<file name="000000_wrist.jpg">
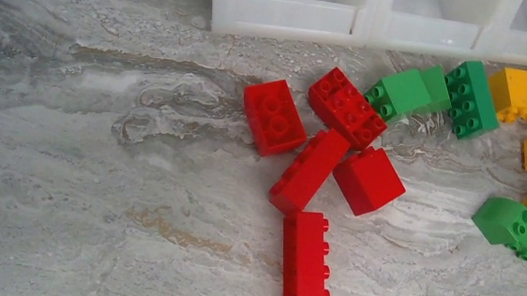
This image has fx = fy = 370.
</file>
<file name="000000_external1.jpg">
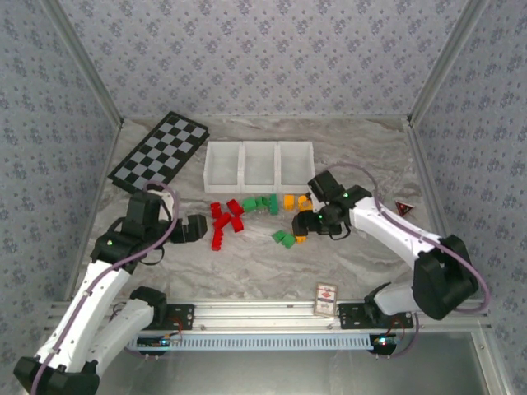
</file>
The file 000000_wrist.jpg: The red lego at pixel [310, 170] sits 253 millimetres from the camera.
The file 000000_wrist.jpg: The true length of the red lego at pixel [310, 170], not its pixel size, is 69 millimetres.
